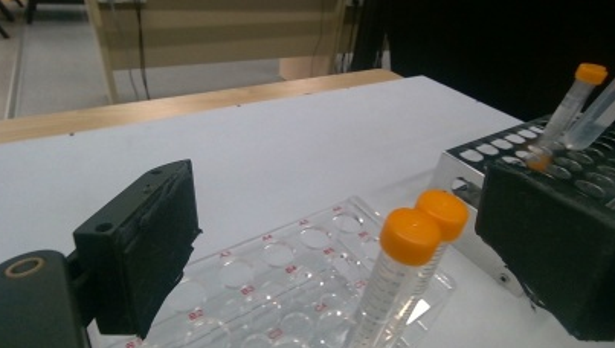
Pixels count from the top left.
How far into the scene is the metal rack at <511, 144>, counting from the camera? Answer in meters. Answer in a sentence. The camera is separated from the metal rack at <511, 144> by 0.297 metres.
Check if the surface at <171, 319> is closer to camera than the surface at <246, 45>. yep
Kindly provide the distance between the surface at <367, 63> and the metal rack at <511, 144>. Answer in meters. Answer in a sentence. A straight line from the surface at <367, 63> to the metal rack at <511, 144> would be 1.415 metres long.
